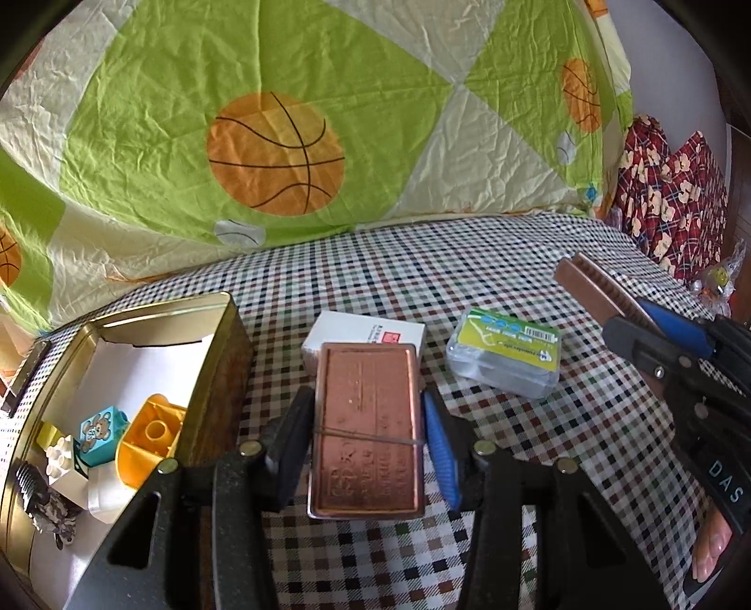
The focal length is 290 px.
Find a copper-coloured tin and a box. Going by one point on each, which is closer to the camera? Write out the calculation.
Copper-coloured tin: pixel (366, 473), depth ~ 8.9 cm
Box: pixel (334, 327), depth ~ 19.4 cm
Compare the depths: 8.9 < 19.4
Closer to the camera: copper-coloured tin
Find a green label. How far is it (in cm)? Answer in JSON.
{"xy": [512, 337], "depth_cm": 17.2}
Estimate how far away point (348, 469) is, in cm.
9.1
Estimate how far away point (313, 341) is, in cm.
18.5
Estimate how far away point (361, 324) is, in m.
0.194
